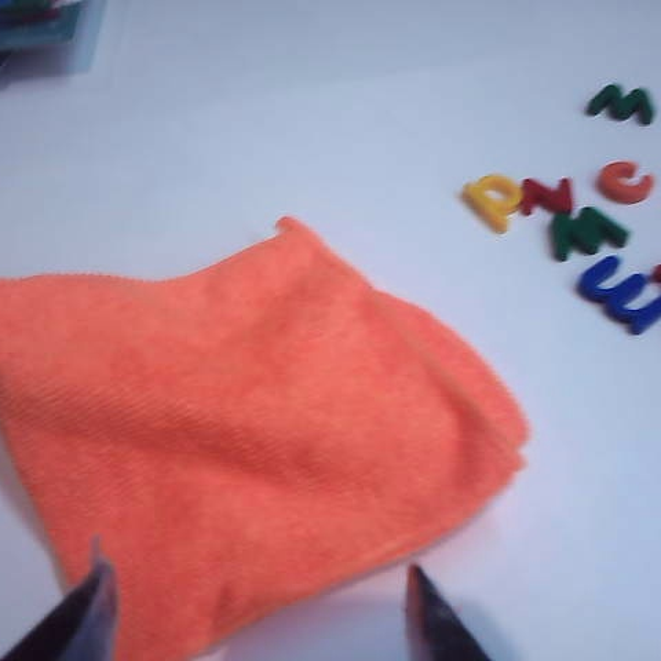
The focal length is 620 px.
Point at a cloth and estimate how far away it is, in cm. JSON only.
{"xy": [240, 426], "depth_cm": 20.1}
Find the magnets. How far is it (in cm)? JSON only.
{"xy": [590, 232], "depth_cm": 28.1}
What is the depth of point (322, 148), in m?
0.339
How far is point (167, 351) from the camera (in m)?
0.221
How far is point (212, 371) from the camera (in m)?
0.216
